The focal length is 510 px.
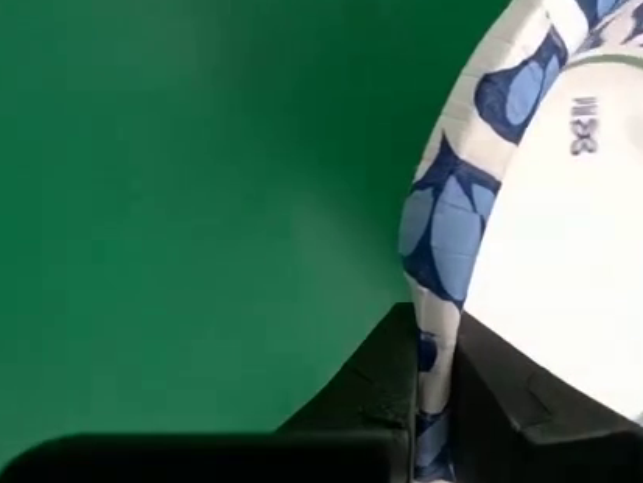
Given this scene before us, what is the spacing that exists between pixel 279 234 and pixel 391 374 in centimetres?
11.1

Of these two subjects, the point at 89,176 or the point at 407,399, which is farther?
the point at 89,176

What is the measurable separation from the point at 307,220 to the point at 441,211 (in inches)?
3.87

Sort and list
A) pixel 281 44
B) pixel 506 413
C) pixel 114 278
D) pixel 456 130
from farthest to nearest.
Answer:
pixel 114 278
pixel 281 44
pixel 456 130
pixel 506 413

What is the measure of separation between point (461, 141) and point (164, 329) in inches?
5.75

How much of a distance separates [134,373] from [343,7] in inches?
5.92

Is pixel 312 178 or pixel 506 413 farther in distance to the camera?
pixel 312 178

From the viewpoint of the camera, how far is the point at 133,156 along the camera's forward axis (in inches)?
6.87

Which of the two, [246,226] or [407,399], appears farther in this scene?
[246,226]

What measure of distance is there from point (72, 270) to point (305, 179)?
0.290 feet

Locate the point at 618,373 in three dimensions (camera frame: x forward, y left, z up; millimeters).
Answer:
(152, -96, -43)

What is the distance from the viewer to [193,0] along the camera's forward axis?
0.16m

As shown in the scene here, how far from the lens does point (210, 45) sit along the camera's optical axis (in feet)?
0.53

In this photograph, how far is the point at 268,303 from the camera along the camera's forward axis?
187mm

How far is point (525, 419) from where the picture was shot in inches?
2.33

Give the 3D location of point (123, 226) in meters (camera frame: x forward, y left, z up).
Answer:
(0.182, 0.067, 0.005)

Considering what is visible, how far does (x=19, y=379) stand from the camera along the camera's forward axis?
0.20 metres

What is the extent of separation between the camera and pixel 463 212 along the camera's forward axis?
82 mm

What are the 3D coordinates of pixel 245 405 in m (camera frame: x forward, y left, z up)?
(0.201, 0.029, -0.064)

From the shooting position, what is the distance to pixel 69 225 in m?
0.18

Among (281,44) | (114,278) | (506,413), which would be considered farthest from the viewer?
(114,278)

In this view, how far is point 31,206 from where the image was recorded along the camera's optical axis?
7.19 inches
